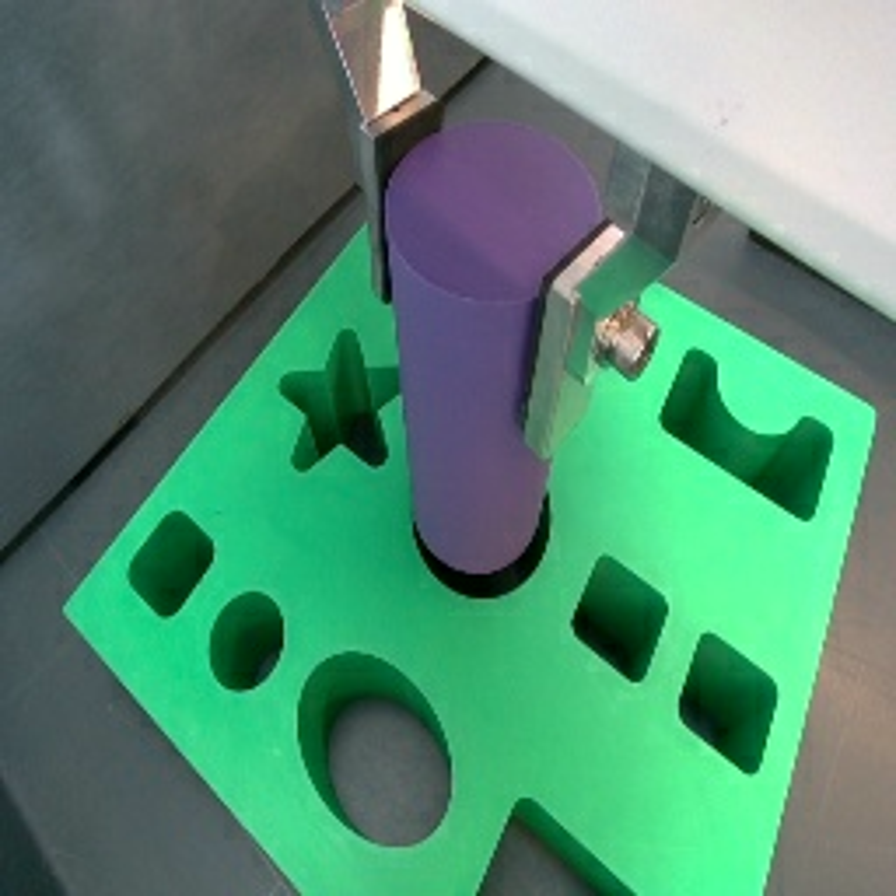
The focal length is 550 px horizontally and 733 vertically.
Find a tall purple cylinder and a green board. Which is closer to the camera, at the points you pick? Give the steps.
Tall purple cylinder: pixel (474, 355), depth ≈ 13.0 cm
Green board: pixel (250, 495), depth ≈ 21.4 cm
Comparison: 13.0 < 21.4
Closer: tall purple cylinder
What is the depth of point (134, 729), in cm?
22.8
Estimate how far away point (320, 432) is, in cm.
26.6
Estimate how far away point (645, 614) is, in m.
0.207
